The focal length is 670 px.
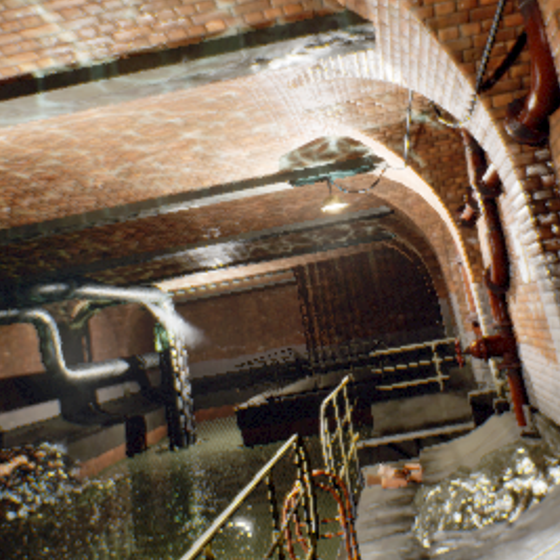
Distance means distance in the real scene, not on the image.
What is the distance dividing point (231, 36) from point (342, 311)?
2004 cm

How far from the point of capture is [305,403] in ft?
74.3

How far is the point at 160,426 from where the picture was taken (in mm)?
29303

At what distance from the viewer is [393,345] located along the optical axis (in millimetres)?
24480

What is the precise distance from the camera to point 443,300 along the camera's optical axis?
19.5m

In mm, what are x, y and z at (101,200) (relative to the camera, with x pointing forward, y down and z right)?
(10425, -1291, -2695)

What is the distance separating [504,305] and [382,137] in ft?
9.02

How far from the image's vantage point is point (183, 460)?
25.6 m

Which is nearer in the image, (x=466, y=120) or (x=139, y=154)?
(x=466, y=120)

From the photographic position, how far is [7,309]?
19457mm

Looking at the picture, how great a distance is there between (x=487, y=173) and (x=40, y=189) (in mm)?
6453

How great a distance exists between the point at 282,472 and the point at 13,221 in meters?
14.5

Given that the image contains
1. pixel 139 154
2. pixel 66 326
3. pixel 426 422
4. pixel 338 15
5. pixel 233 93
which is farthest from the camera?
pixel 66 326

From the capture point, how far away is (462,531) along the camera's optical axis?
19.9 feet

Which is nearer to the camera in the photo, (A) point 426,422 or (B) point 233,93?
(B) point 233,93

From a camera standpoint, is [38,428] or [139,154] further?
[38,428]

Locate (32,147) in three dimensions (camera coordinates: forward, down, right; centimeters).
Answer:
(829, -167, -300)

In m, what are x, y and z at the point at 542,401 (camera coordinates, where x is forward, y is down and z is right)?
(7.36, 1.27, 2.87)

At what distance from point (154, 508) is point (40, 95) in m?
24.2

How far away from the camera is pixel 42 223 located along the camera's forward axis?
1090cm

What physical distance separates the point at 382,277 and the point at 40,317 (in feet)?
37.8

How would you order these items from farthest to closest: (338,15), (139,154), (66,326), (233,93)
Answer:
(66,326)
(139,154)
(233,93)
(338,15)

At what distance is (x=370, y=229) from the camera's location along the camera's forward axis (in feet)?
63.7
